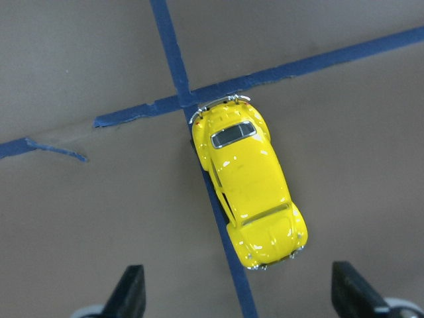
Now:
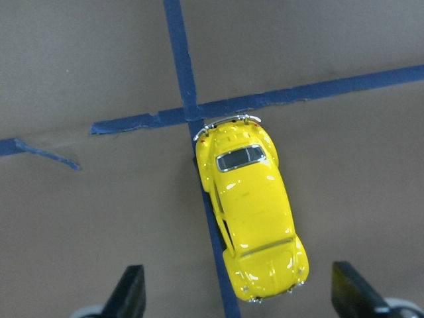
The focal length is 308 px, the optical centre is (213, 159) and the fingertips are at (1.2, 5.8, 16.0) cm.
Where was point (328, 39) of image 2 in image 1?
[308, 17]
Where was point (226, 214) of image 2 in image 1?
[224, 187]
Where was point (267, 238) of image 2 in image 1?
[265, 206]
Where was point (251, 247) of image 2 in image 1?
[250, 215]
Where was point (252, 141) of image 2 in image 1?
[243, 118]
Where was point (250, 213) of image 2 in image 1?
[247, 184]
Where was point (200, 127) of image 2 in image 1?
[194, 111]
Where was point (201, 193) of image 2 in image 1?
[201, 173]
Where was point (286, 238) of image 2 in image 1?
[282, 205]
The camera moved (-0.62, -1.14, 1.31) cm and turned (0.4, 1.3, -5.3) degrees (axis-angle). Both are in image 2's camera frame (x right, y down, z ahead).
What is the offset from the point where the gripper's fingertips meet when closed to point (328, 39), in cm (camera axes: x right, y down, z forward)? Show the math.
In image 1: (308, 17)
Lens distortion: small, but the parallax is too slight for a reliable depth
Depth by eye ≈ 19.6 cm
Right of the camera = (x - centre x) · depth / focal length = (328 - 213) · 19.6 / 308 = 7.3 cm
Down from the camera = (y - centre y) · depth / focal length = (39 - 159) · 19.6 / 308 = -7.6 cm
Offset = (right, down, depth) - fingertips = (7.3, -7.6, 19.6) - (1.2, 5.8, 16.0) = (6.1, -13.4, 3.6) cm
Between the fingers? no
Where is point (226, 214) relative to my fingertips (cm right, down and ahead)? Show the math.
In image 1: (224, 187)
Lens distortion: small
With the camera's turn undone = (224, 187) rotated by (-0.4, -1.3, 5.3) degrees = (214, 190)
Parallax in y = 190 - 214 = -24 px
Pixels from centre = 190 - 159 = 31 px
Depth = (focal length · move down - pixels from centre · move ahead) / parallax = (308 · (-1.14) - 31 · 1.31) / (-24) = (-351.12 - 40.61) / (-24) = -391.73 / (-24) = 16.3 cm
Right of the camera = (x - centre x) · depth / focal length = (226 - 213) · 16.3 / 308 = 0.7 cm
Down from the camera = (y - centre y) · depth / focal length = (214 - 159) · 16.3 / 308 = 2.9 cm
Offset = (right, down, depth) - fingertips = (0.7, 2.9, 16.3) - (1.2, 5.8, 16.0) = (-0.5, -2.9, 0.3) cm
Between the fingers? no
